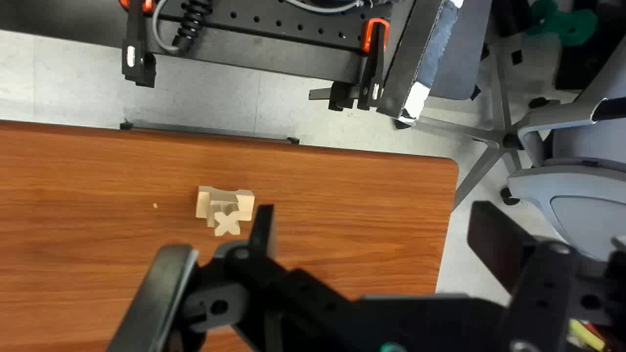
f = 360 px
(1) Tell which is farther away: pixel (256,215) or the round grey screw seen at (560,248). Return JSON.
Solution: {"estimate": "pixel (256,215)"}
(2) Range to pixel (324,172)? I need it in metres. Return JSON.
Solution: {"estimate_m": 0.458}
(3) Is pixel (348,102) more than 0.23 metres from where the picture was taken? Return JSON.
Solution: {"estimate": true}
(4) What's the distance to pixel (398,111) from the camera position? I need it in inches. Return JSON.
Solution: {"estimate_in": 17.9}
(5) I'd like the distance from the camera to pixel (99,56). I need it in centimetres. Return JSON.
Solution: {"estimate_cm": 98.4}
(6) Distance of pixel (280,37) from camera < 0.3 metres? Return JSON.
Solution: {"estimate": false}
